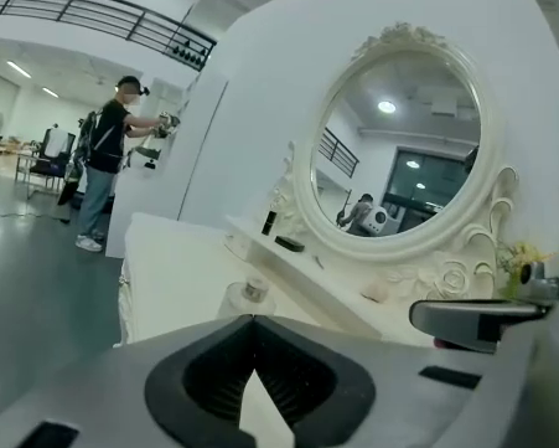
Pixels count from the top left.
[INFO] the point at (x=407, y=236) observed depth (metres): 0.340
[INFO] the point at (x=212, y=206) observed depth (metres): 1.153
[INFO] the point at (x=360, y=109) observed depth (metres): 0.525
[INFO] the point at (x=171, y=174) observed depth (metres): 1.400
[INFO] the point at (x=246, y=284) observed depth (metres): 0.211
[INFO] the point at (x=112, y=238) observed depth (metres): 1.262
